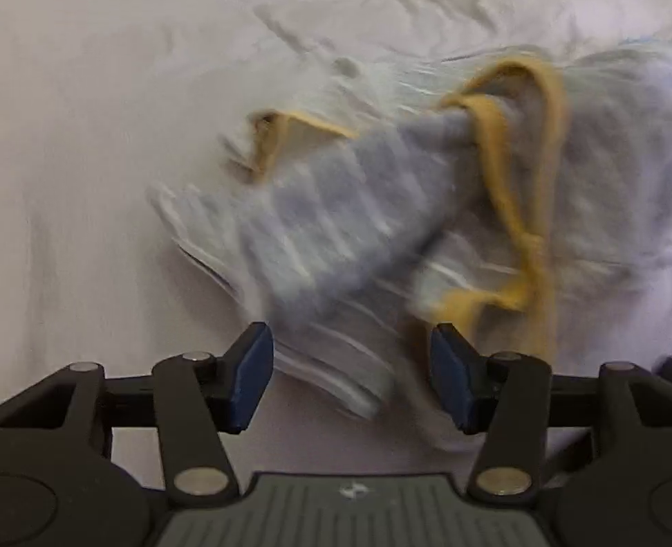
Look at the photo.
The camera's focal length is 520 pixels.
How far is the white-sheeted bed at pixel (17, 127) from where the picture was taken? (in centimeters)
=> 38.0 centimeters
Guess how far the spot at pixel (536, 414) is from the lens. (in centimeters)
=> 8.1 centimeters
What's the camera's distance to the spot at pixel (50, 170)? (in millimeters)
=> 327 millimeters
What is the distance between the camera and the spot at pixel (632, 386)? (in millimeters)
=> 87 millimeters
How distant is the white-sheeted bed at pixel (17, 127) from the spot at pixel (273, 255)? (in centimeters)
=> 35.0 centimeters
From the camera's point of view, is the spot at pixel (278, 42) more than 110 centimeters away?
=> No
